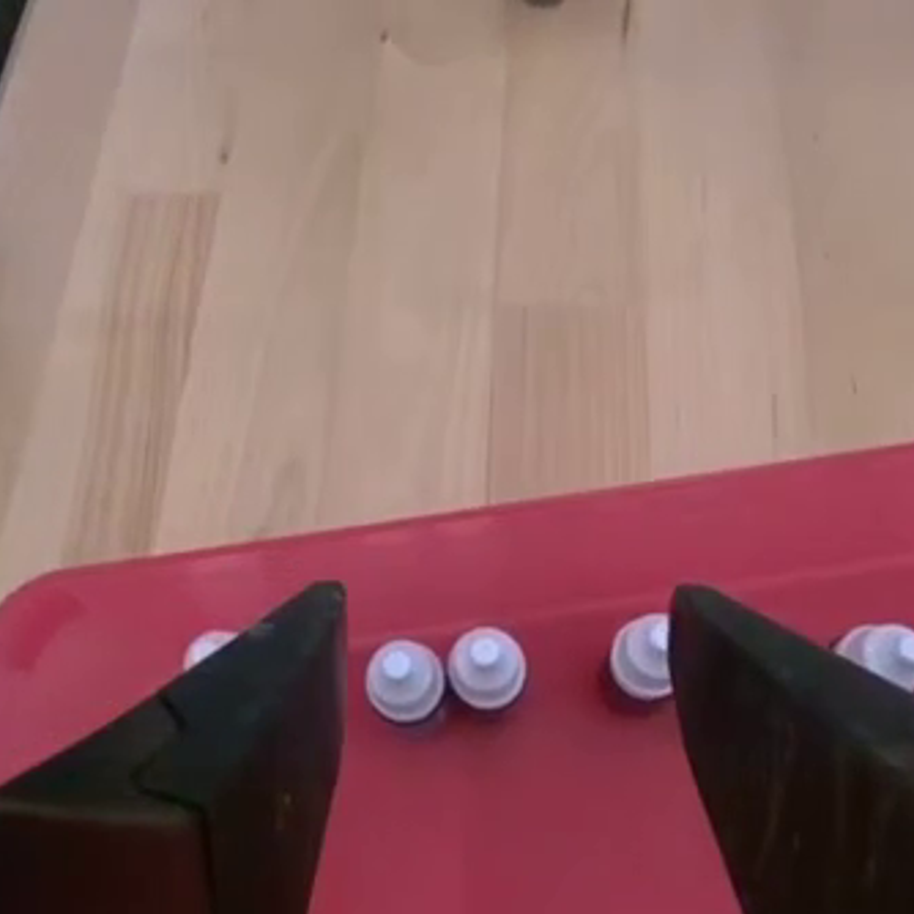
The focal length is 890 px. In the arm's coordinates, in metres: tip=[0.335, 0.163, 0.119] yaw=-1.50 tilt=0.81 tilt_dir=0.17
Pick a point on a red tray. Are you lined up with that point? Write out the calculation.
Red tray: pixel (524, 863)
Going straight down, the gripper lands at: (522, 779)
Error right in the picture: about 0.000 m
Error up in the picture: about -0.020 m
Picture right, in the arm's axes = (cos(yaw), sin(yaw)) = (cos(-1.50), sin(-1.50)) = (0.071, -0.997)
Picture up, in the arm's axes = (-sin(yaw), cos(yaw)) = (0.997, 0.071)
Move = error right * picture right + error up * picture up = 0.000 * (0.071, -0.997) + (-0.020) * (0.997, 0.071) = (-0.020, -0.001) m
Target = tip + move = (0.335, 0.163) + (-0.020, -0.001) = (0.315, 0.162) m
Distance to move = sqrt((-0.020)^2 + (-0.001)^2) = 0.02002 m
Lined up (within 0.02 m)? 0.02002 >= 0.02, so no
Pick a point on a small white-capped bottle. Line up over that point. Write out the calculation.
Small white-capped bottle: pixel (888, 647)
Going straight down, the gripper lands at: (522, 779)
Error right in the picture: about 0.079 m
Error up in the picture: about 0.020 m
Picture right, in the arm's axes = (cos(yaw), sin(yaw)) = (cos(-1.50), sin(-1.50)) = (0.071, -0.997)
Picture up, in the arm's axes = (-sin(yaw), cos(yaw)) = (0.997, 0.071)
Move = error right * picture right + error up * picture up = 0.079 * (0.071, -0.997) + 0.020 * (0.997, 0.071) = (0.026, -0.077) m
Target = tip + move = (0.335, 0.163) + (0.026, -0.077) = (0.361, 0.086) m
Distance to move = sqrt(0.026^2 + (-0.077)^2) = 0.081 m
Lined up before the move (within 0.02 m)? 0.081 >= 0.02, so no
